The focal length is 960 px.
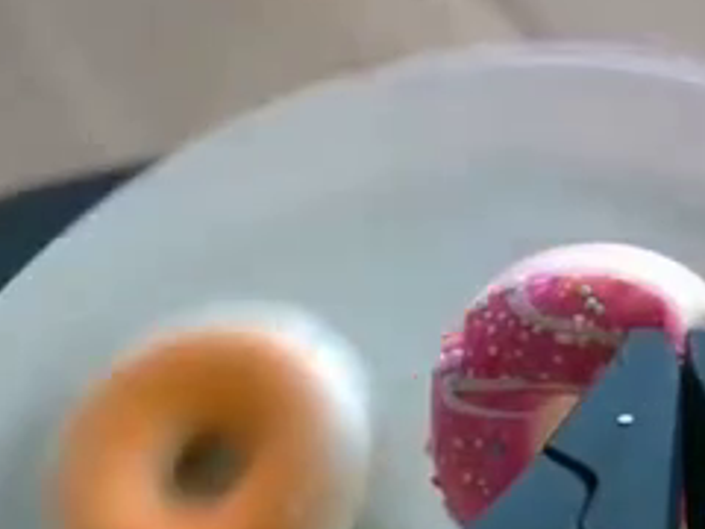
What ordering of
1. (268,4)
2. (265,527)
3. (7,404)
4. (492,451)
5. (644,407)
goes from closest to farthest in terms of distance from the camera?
(644,407), (492,451), (265,527), (7,404), (268,4)

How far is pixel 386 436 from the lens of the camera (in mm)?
168

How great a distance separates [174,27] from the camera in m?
0.23

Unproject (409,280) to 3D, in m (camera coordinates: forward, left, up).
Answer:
(0.182, -0.011, -0.003)

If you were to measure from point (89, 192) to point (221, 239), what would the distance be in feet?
0.13

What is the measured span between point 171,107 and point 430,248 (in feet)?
0.23

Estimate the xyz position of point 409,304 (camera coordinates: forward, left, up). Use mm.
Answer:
(179, -11, -7)

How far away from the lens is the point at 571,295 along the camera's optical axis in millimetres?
112

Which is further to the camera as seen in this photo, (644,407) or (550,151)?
(550,151)

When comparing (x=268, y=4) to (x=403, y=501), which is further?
(x=268, y=4)

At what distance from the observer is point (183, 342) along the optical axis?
0.17m

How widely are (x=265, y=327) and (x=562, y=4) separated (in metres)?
0.10

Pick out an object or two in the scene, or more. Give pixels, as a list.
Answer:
- red sprinkled ring donut (536, 365)

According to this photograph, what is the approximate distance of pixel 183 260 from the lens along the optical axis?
184mm

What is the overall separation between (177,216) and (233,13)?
6.9cm

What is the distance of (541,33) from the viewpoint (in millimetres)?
210

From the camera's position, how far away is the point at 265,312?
0.18 meters

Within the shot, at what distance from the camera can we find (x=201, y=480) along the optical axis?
6.21 inches
